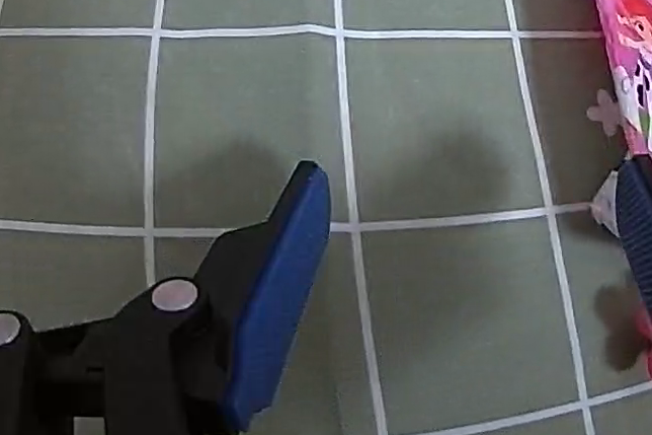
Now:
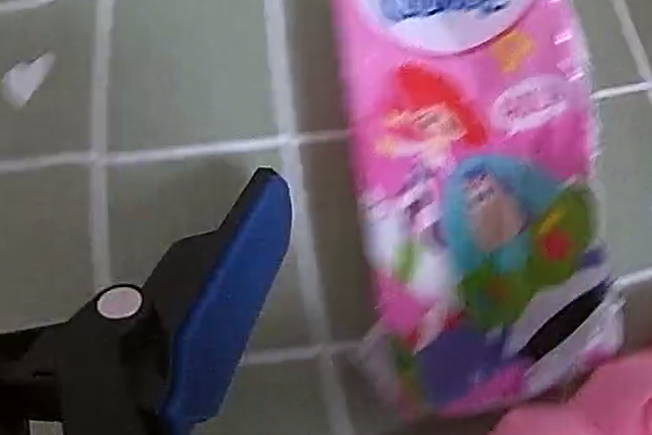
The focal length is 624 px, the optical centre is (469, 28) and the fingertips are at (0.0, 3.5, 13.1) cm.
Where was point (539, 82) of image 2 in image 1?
out of view
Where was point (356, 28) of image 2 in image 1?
out of view
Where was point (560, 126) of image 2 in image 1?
out of view
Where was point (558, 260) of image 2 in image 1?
out of view
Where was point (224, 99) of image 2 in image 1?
out of view
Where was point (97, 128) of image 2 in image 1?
[332, 6]
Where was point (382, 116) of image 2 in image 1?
[616, 15]
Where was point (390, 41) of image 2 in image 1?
out of view
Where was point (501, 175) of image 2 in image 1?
out of view
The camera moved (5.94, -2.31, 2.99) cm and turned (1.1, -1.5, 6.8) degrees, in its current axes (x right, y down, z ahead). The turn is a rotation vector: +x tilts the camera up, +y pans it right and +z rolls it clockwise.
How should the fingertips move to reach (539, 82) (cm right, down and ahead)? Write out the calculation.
In image 1: out of view, so can't triangulate
Estimated depth ≈ 14.3 cm
Right of the camera = (x - centre x) × depth / focal length = (539 - 469) × 14.3 / 624 = 1.6 cm
Down from the camera = (y - centre y) × depth / focal length = (82 - 28) × 14.3 / 624 = 1.2 cm
From the fingertips = (right, down, depth) - fingertips = (1.6, 1.2, 14.3) - (0.0, 3.5, 13.1) = (1.6, -2.3, 1.2) cm
Would closing now pinch that exact spot? no
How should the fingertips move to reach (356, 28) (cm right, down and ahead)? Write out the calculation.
In image 1: out of view, so can't triangulate
Estimated depth ≈ 13.6 cm
Right of the camera = (x - centre x) × depth / focal length = (356 - 469) × 13.6 / 624 = -2.5 cm
Down from the camera = (y - centre y) × depth / focal length = (28 - 28) × 13.6 / 624 = 0.0 cm
From the fingertips = (right, down, depth) - fingertips = (-2.5, 0.0, 13.6) - (0.0, 3.5, 13.1) = (-2.5, -3.5, 0.5) cm
Would closing now pinch that exact spot? no
